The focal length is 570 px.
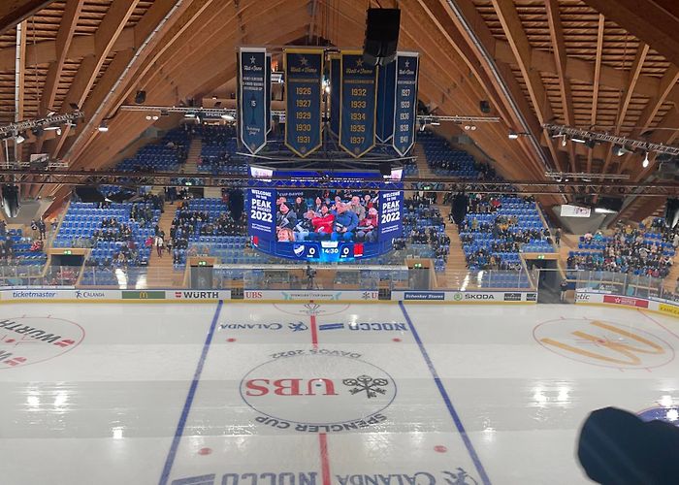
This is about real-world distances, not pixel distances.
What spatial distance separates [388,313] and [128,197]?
9786 mm

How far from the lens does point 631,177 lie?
61.1 feet

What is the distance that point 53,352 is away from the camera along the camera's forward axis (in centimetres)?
1647

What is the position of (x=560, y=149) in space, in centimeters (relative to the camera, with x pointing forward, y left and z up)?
(1936, -746, 313)

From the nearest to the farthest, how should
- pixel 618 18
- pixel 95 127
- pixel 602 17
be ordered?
pixel 618 18, pixel 602 17, pixel 95 127

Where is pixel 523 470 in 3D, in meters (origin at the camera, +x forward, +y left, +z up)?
(11.12, -3.57, -4.44)

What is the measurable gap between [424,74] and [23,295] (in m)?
17.3

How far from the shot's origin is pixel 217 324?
19.3m

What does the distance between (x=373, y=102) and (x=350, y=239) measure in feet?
18.4

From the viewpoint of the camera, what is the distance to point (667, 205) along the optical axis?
1756 centimetres

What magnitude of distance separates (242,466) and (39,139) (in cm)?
1176

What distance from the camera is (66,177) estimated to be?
18.9m

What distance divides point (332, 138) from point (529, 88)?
245 inches

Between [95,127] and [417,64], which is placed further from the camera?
[95,127]

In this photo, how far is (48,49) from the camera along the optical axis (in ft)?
44.5

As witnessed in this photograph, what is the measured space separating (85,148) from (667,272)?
25827 millimetres

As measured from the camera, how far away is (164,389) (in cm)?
1431

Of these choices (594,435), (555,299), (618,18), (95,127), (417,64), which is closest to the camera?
(594,435)

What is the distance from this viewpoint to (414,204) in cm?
2977

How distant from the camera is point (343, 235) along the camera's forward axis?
19.9 metres

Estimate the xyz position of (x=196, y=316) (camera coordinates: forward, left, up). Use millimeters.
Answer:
(20109, 5027, -2607)

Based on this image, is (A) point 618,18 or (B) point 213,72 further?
(B) point 213,72

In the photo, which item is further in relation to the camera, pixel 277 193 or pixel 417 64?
pixel 277 193
